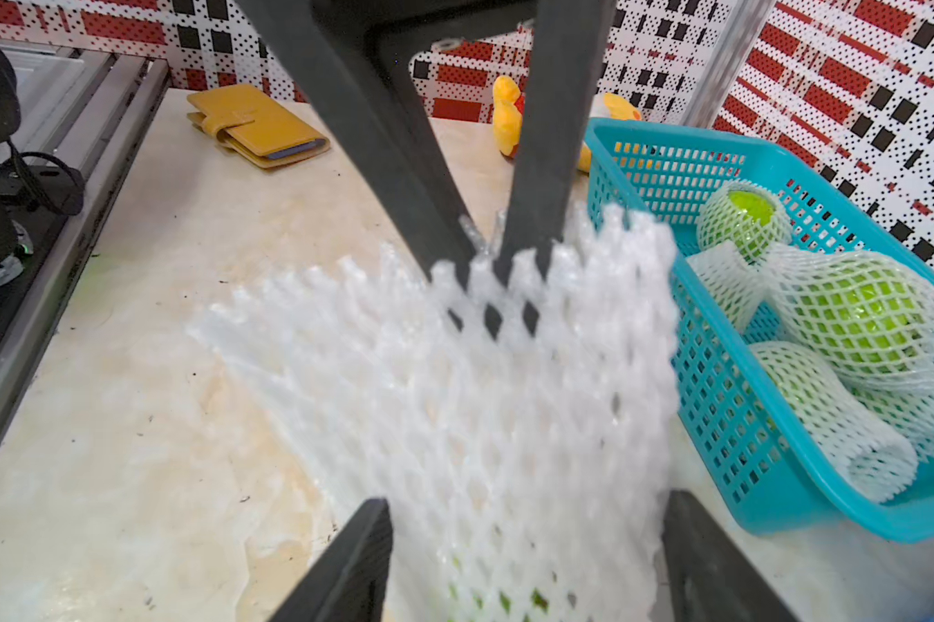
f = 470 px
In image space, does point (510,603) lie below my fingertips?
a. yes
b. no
a.
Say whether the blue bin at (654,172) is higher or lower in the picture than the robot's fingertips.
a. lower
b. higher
b.
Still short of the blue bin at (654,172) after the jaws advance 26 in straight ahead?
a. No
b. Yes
a.
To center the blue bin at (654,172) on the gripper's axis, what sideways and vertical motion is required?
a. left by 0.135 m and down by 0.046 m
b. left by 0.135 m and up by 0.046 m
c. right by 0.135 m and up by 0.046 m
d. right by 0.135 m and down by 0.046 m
d.
